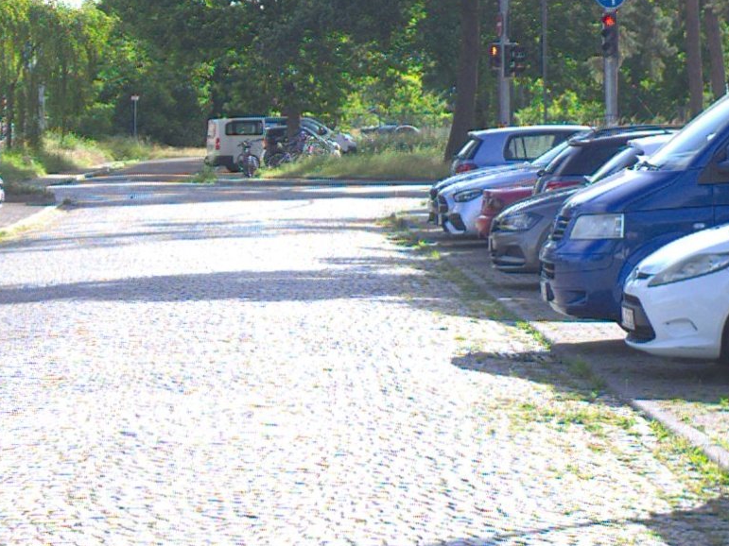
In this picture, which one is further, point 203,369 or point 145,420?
point 203,369

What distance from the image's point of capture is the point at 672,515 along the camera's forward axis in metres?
13.4

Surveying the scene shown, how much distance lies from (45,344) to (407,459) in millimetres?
8297

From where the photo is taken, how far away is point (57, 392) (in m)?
18.7

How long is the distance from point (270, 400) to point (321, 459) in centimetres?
371

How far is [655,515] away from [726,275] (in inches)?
268

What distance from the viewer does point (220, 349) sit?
72.0 feet

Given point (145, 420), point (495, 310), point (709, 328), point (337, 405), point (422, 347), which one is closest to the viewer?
point (145, 420)

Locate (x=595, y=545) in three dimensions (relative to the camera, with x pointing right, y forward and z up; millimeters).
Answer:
(842, 11888, -987)

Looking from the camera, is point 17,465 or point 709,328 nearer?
point 17,465

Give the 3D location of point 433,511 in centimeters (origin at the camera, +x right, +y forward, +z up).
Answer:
(27, 1288, -94)

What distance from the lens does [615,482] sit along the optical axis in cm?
1440

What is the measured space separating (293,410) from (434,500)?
14.6ft

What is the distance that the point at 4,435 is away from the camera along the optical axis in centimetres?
1601

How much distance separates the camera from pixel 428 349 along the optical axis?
73.9 feet

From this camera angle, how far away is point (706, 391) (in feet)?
64.2

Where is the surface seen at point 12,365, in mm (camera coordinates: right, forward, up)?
(-2250, 20723, -583)

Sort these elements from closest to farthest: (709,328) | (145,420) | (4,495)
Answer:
(4,495) < (145,420) < (709,328)

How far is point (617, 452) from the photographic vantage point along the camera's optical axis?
16.0 meters

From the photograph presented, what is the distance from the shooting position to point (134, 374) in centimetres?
1964

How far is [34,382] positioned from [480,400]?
2709 millimetres

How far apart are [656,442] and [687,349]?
10.9ft
